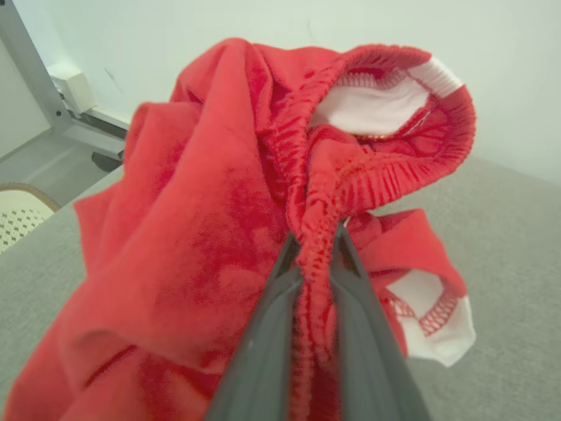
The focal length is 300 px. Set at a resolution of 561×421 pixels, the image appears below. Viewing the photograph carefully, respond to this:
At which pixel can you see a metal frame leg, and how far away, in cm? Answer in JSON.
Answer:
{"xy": [28, 62], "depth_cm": 59.7}

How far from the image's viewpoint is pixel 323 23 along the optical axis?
0.388 metres

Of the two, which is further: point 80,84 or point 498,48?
point 80,84

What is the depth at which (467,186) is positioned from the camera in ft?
0.860

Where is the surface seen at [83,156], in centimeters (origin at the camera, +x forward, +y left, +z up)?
(73.7, 45.4, 12.4)

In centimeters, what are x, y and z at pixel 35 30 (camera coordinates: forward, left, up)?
(65.0, 49.9, 36.8)

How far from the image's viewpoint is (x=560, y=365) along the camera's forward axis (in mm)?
141

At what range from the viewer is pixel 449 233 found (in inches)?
8.31

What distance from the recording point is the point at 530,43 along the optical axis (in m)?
0.294

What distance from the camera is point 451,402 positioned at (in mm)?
129

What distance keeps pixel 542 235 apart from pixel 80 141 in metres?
0.832

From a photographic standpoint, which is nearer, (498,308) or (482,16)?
(498,308)

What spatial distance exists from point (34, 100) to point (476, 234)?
795mm

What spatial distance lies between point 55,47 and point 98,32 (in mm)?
153

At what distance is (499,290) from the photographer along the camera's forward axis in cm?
17.5

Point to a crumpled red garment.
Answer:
(207,235)

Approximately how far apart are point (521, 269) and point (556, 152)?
0.836 feet

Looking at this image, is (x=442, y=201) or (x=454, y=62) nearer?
(x=442, y=201)

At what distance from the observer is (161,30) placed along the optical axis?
1.671 ft
